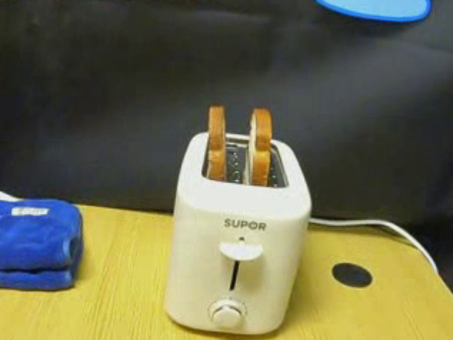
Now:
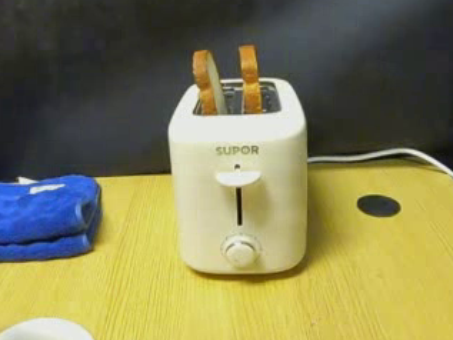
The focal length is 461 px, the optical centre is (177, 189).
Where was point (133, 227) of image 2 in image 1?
[115, 268]
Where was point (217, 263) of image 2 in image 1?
[202, 321]
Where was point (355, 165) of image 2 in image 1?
[333, 229]
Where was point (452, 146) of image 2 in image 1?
[427, 223]
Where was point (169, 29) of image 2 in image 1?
[181, 70]
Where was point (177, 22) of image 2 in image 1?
[191, 64]
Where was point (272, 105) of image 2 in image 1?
[276, 172]
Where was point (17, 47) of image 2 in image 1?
[22, 61]
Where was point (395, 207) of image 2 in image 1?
[367, 278]
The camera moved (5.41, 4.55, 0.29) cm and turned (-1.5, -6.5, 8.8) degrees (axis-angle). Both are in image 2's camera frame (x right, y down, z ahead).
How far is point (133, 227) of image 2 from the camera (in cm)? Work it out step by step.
Same point in image 1: (115, 268)
Lens distortion: too large to triangulate
Depth by eye ≈ 55.7 cm
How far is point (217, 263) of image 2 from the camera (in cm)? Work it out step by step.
Same point in image 1: (202, 321)
Lens distortion: too large to triangulate
Depth by eye ≈ 42.8 cm
